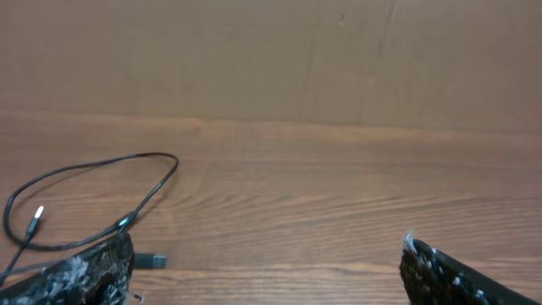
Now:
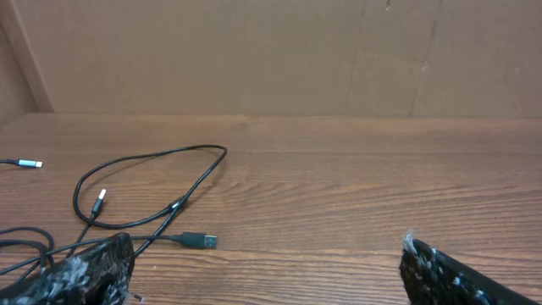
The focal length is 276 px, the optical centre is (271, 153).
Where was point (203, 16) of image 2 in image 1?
[155, 15]
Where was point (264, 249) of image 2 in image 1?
[213, 267]
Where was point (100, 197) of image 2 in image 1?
[37, 214]
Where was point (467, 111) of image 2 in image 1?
[407, 121]
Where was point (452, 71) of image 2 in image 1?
[396, 85]
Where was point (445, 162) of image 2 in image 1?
[384, 172]
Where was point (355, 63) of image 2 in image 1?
[309, 72]
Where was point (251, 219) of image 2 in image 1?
[201, 234]
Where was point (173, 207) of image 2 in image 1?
[120, 224]
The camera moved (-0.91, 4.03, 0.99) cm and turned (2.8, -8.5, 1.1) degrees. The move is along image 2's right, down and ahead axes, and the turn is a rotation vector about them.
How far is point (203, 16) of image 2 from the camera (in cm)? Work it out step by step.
Match in image 1: (155, 15)
Lens distortion: small
With the camera's turn undone = (155, 15) rotated by (-2.8, 8.5, -1.1) degrees = (200, 39)
Shift in y = 39 - 16 = 23 px
Pixels from centre = 39 - 153 = -114 px
Depth = (focal length * move down - pixels from centre * move ahead) / shift = (276 * 4.03 - (-114) * 0.99) / 23 = (1112.28 - (-112.86)) / 23 = 1225.14 / 23 = 53.3 cm
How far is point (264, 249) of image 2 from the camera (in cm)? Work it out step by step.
Match in image 1: (213, 267)
Lens distortion: small
With the camera's turn undone = (213, 267) rotated by (-2.8, 8.5, -1.1) degrees = (256, 281)
Shift in y = 281 - 249 = 32 px
Pixels from centre = 281 - 153 = 128 px
Depth = (focal length * move down - pixels from centre * move ahead) / shift = (276 * 4.03 - 128 * 0.99) / 32 = (1112.28 - 126.72) / 32 = 985.56 / 32 = 30.8 cm
